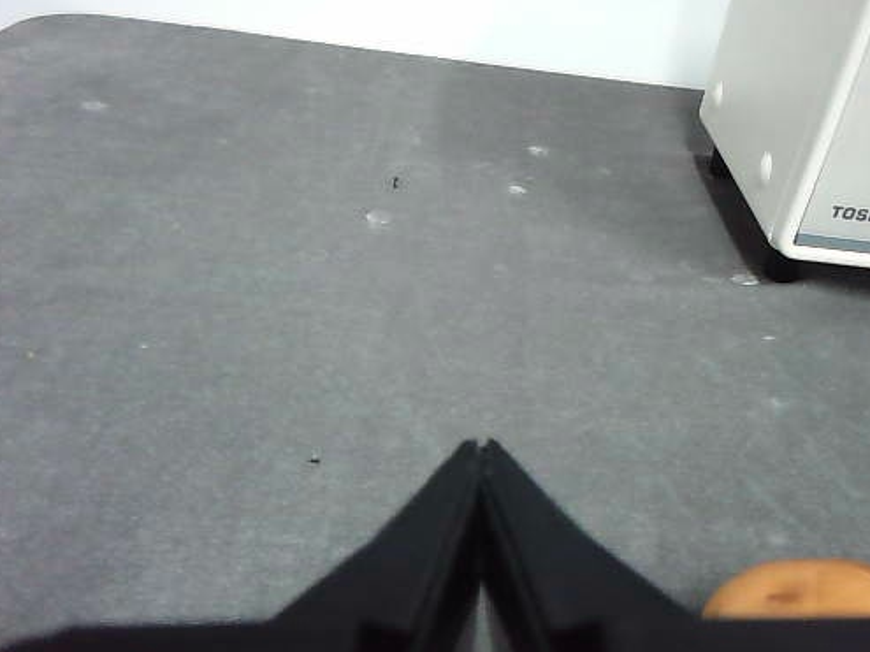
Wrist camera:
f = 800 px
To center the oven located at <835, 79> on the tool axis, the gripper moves 162 mm to the right and 40 mm up.
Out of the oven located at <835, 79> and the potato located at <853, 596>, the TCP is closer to the potato.
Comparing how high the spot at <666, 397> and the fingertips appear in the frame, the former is higher.
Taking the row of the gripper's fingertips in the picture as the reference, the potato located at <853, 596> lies below it.
